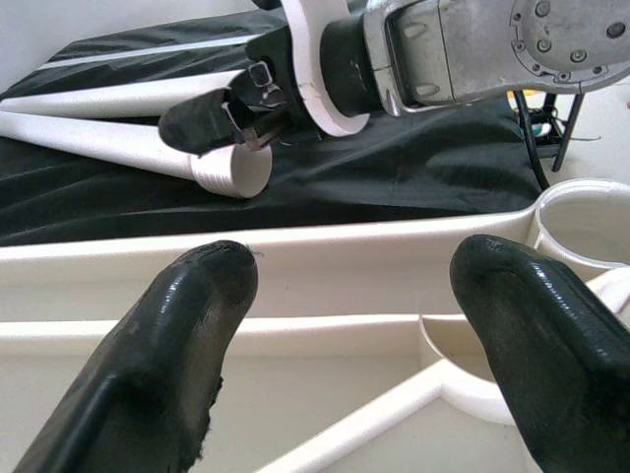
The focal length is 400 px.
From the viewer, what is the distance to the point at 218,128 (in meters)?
0.212

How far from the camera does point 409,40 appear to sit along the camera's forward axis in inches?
6.75

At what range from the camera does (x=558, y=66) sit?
6.02 inches

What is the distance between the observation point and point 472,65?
0.543 feet

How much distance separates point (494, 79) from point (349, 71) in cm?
6.3

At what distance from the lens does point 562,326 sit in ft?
0.205

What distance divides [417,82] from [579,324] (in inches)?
5.66

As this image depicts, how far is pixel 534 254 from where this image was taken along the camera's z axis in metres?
0.076

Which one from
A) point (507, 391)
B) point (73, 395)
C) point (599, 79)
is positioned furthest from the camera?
point (599, 79)

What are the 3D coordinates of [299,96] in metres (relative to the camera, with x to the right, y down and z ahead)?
(-0.010, -0.067, 0.192)

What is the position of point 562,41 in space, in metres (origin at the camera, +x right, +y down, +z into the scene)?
(0.091, -0.072, 0.148)

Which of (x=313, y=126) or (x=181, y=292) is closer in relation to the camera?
(x=181, y=292)

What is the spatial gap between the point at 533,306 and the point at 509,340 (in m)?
0.012

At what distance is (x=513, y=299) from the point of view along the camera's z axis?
0.246ft

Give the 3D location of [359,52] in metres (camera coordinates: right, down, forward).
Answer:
(0.018, -0.082, 0.179)

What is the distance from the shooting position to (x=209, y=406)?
0.077m

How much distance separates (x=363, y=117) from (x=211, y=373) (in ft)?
0.559

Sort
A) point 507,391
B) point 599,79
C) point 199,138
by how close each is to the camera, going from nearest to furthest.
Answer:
point 507,391
point 599,79
point 199,138

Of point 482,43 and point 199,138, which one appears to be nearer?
point 482,43

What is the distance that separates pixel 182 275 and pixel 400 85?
0.482 feet

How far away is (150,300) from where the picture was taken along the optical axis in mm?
67

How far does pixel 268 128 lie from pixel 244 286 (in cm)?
13.4

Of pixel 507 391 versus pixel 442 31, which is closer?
pixel 507 391
